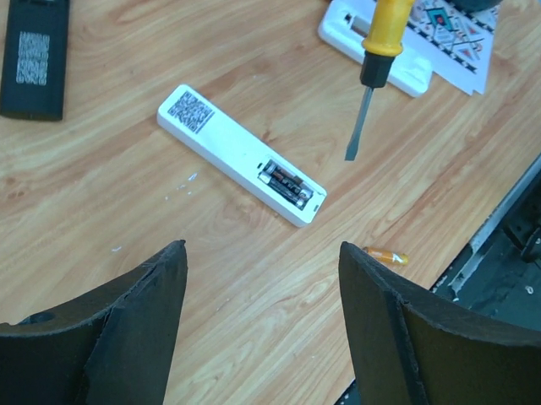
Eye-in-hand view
Q1. closest to cam between the spot at pixel [313, 378] and the spot at pixel [265, 31]?
A1. spot at pixel [313, 378]

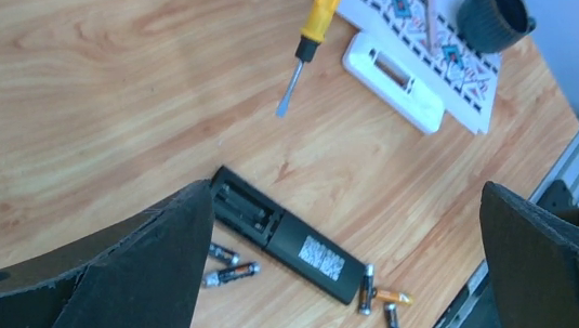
Q2. closest to cam between the spot at pixel [88, 75] and the spot at pixel [325, 99]?
A2. spot at pixel [88, 75]

